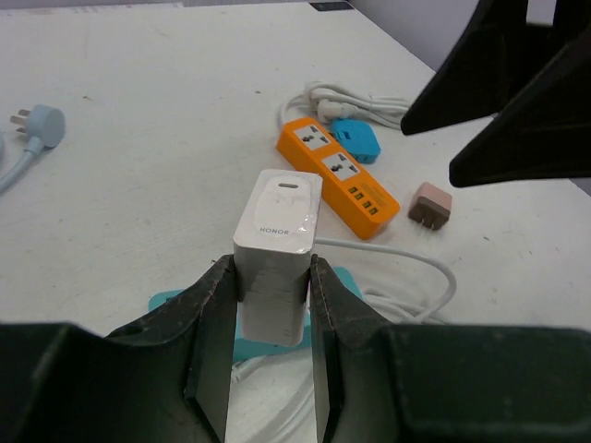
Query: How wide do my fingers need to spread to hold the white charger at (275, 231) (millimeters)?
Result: 27 millimeters.
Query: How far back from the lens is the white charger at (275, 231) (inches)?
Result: 5.2 inches.
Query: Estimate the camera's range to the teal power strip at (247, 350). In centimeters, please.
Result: 26.3 centimeters.
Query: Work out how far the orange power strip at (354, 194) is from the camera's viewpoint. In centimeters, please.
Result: 38.0 centimeters.
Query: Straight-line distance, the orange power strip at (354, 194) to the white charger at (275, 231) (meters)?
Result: 0.261 meters.
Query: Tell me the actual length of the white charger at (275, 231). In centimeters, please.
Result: 7.6 centimeters.
